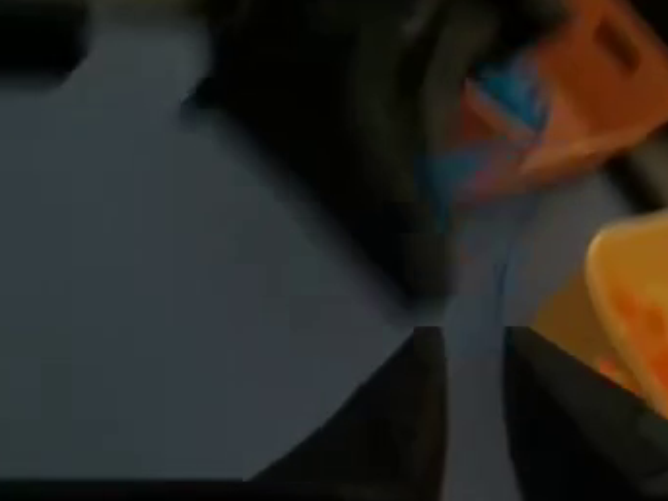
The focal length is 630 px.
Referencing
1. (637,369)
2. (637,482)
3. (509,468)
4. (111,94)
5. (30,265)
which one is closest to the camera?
(637,482)

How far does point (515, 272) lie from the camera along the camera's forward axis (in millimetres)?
346

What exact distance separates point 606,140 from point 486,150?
11.1 cm

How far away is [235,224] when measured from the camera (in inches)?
11.64

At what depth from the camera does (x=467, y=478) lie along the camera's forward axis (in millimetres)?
266

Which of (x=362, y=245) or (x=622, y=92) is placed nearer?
(x=362, y=245)

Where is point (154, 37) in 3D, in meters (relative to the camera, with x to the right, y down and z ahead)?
(-0.092, -0.111, 0.343)

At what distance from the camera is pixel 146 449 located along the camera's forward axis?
23.0 cm

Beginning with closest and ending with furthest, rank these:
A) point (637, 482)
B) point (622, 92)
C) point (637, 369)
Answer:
point (637, 482)
point (637, 369)
point (622, 92)

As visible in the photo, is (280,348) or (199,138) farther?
(199,138)

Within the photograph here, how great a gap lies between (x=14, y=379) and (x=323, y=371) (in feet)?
0.366

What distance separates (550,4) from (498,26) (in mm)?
21

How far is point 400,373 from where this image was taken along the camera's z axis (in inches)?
3.30

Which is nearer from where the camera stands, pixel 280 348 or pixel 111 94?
pixel 280 348

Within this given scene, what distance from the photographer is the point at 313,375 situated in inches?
10.55

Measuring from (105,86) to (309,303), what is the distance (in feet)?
0.468

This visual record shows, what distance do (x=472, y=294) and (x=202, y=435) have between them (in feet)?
0.506

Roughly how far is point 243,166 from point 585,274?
0.169 metres

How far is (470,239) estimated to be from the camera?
0.348 m

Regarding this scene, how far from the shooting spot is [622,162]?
432 millimetres

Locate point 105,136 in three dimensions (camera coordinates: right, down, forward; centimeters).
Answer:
(-10.1, -5.1, 29.8)

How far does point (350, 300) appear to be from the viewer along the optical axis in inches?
11.64

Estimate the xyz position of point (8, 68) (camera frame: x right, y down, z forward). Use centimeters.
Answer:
(-6.6, -3.7, 13.8)
